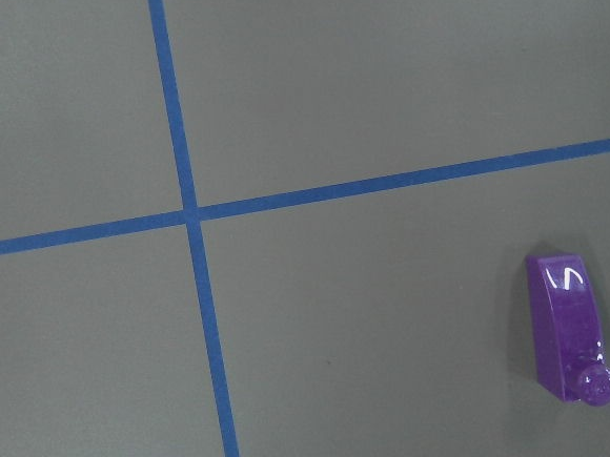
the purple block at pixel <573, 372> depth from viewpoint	31 cm
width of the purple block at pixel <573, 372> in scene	4 cm
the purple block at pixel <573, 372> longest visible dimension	9 cm
